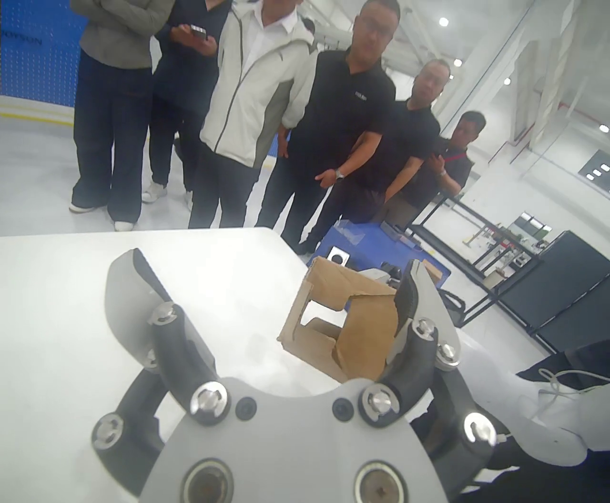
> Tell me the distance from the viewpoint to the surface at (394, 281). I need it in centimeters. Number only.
27.4
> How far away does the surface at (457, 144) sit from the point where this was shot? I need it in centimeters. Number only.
159.9
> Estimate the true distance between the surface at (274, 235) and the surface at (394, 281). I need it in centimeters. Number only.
64.9
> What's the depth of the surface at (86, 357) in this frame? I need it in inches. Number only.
13.3
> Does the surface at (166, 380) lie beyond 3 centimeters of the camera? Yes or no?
yes
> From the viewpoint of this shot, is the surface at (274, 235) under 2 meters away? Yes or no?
yes
